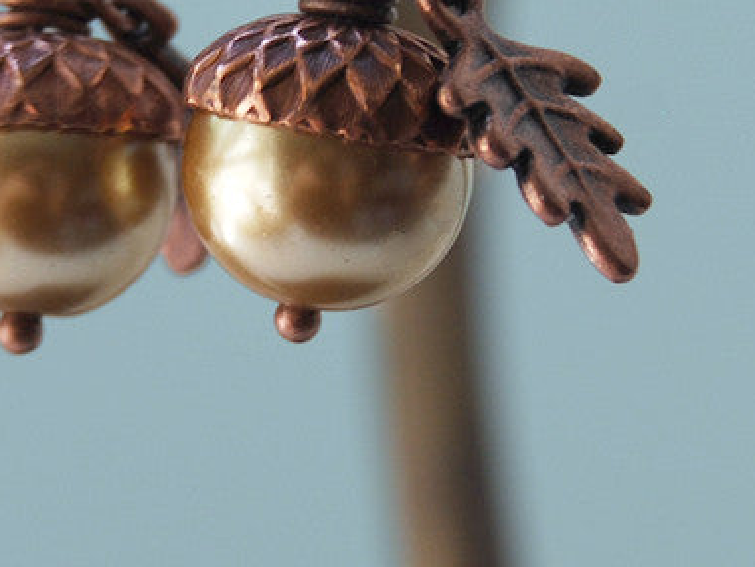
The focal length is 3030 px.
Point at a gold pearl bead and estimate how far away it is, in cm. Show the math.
Position in the image: (321, 210)
Opposite edges: (182, 186), (457, 234)
Size in the image = √((457 − 182)² + (234 − 186)²) = 279 px
True size ≈ 1.2 cm
Depth = focal length × true size ÷ size in the image = 3030 × 1.2 ÷ 279 = 13.0 cm
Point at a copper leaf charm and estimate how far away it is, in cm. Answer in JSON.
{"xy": [538, 125], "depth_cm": 12.5}
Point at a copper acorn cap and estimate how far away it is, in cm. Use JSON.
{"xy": [36, 89], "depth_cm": 13.6}
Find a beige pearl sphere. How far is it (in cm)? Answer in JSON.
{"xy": [34, 214], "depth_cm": 13.5}
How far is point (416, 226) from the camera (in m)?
0.131
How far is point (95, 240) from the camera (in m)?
0.136
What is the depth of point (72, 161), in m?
0.136
